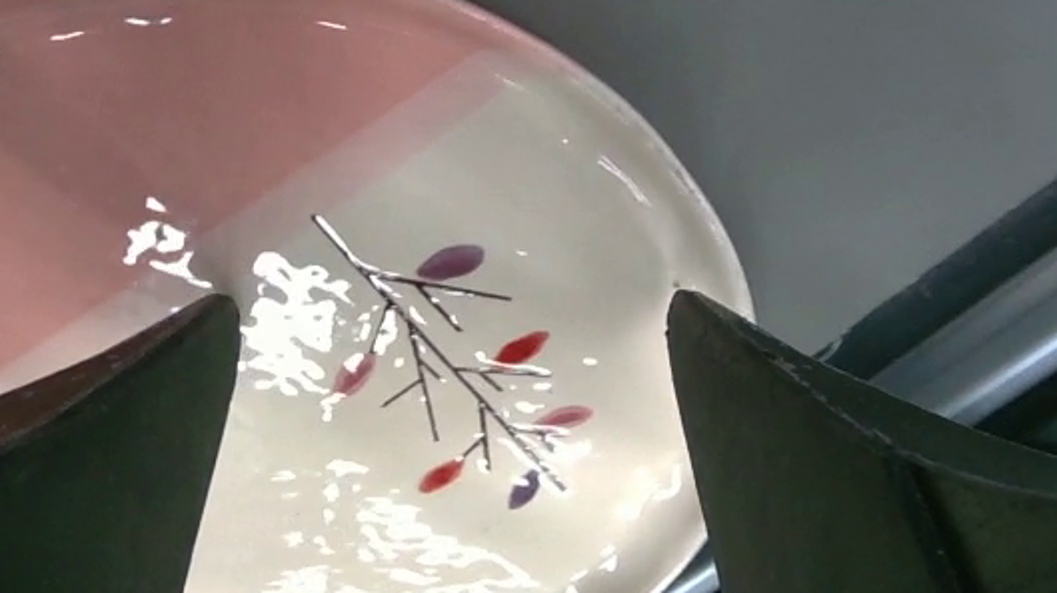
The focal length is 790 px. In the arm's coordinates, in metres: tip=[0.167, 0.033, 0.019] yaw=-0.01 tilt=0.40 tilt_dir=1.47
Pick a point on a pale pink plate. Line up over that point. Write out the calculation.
Pale pink plate: pixel (452, 238)
Spot straight below the gripper: (451, 294)
Offset right in the picture ≈ 0.001 m
Offset up in the picture ≈ 0.012 m
Picture right, in the arm's axes = (cos(yaw), sin(yaw)) = (cos(-0.01), sin(-0.01)) = (1.000, -0.010)
Picture up, in the arm's axes = (-sin(yaw), cos(yaw)) = (0.010, 1.000)
Move = offset right · picture right + offset up · picture up = 0.001 · (1.000, -0.010) + 0.012 · (0.010, 1.000) = (0.001, 0.012) m
Goal = tip + move = (0.167, 0.033) + (0.001, 0.012) = (0.168, 0.045) m
Distance to move = √(0.001² + 0.012²) = 0.012 m
Lined up already (within 0.02 m)? 0.012 < 0.02, so yes
